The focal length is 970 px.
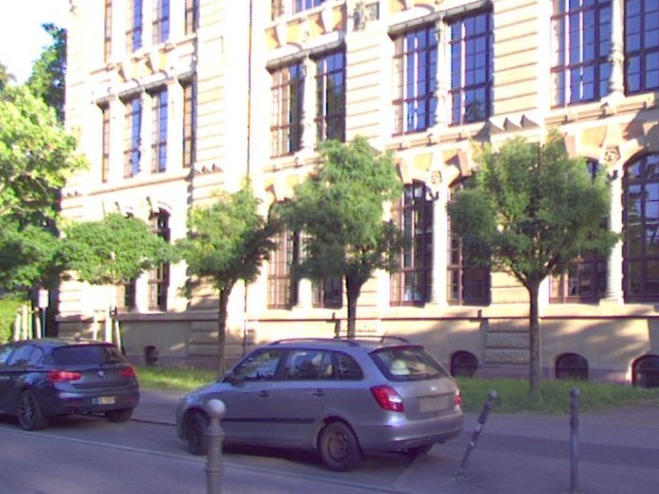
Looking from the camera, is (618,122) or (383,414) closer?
(383,414)

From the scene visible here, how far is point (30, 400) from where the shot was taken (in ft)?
51.4

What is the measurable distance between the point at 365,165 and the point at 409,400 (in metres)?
10.7

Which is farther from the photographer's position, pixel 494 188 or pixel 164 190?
pixel 164 190

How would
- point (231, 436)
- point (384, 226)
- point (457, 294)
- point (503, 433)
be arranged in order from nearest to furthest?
point (231, 436), point (503, 433), point (384, 226), point (457, 294)

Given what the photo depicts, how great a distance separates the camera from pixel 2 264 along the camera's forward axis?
3138cm

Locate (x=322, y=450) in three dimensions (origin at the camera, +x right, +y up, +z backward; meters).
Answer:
(-0.07, -2.32, -11.19)

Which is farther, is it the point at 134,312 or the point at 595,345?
the point at 134,312

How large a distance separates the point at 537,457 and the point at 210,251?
45.7 ft

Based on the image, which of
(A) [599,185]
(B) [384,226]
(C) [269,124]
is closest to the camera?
(A) [599,185]

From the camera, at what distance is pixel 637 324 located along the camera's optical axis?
22.1m

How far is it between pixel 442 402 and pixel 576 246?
7.15 m

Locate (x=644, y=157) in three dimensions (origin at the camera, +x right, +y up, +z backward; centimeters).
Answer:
(763, 212, -2292)

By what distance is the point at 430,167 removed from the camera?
27300 mm

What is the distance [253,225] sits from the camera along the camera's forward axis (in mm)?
25061

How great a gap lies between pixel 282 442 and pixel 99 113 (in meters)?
29.8

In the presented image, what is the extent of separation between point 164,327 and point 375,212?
15.6 metres

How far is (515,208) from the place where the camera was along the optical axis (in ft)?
57.3

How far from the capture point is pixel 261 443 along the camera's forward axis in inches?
470

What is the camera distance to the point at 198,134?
33.6 meters

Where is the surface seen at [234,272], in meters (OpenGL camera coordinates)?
(-2.33, -0.64, -24.54)

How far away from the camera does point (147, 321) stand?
35.3 m

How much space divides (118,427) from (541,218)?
7.92 m
